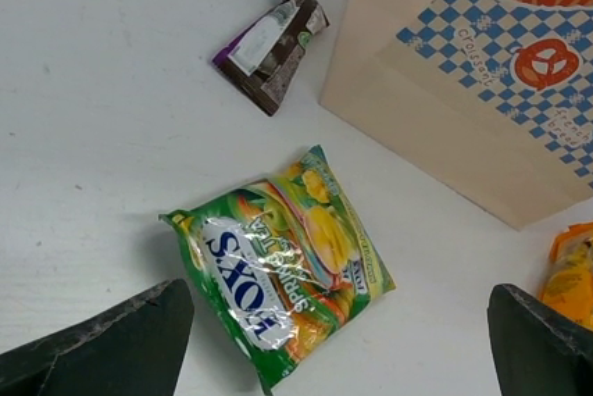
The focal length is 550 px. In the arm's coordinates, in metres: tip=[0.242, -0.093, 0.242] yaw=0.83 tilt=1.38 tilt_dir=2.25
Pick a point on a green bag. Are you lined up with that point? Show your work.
Green bag: pixel (281, 263)
Spot straight below the gripper: (104, 393)
Error right in the image ≈ 0.091 m
Error up in the image ≈ 0.094 m
Image right, in the arm's axes = (cos(yaw), sin(yaw)) = (cos(0.83), sin(0.83)) = (0.675, 0.738)
Image up, in the arm's axes = (-sin(yaw), cos(yaw)) = (-0.738, 0.675)
Move = error right × image right + error up × image up = 0.091 × (0.675, 0.738) + 0.094 × (-0.738, 0.675) = (-0.008, 0.131) m
Target = tip + move = (0.242, -0.093) + (-0.008, 0.131) = (0.234, 0.038) m
Length of the move = √((-0.008)² + 0.131²) = 0.131 m
Lined up (within 0.02 m)? 0.131 ≥ 0.02, so no
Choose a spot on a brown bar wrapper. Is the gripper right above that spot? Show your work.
Brown bar wrapper: pixel (268, 45)
Spot straight below the gripper: (104, 393)
Error right in the image ≈ 0.065 m
Error up in the image ≈ 0.276 m
Image right, in the arm's axes = (cos(yaw), sin(yaw)) = (cos(0.83), sin(0.83)) = (0.675, 0.738)
Image up, in the arm's axes = (-sin(yaw), cos(yaw)) = (-0.738, 0.675)
Move = error right × image right + error up × image up = 0.065 × (0.675, 0.738) + 0.276 × (-0.738, 0.675) = (-0.160, 0.234) m
Target = tip + move = (0.242, -0.093) + (-0.160, 0.234) = (0.082, 0.141) m
Length of the move = √((-0.160)² + 0.234²) = 0.283 m
Lined up (within 0.02 m)? 0.283 ≥ 0.02, so no
